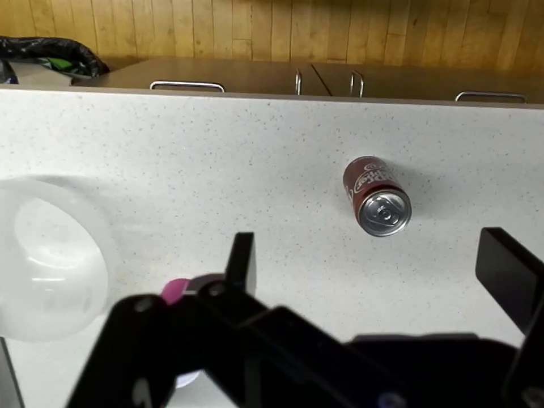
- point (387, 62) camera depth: 123cm
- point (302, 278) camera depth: 56cm
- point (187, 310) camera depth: 12cm
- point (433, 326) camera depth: 59cm
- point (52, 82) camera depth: 82cm
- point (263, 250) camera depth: 55cm
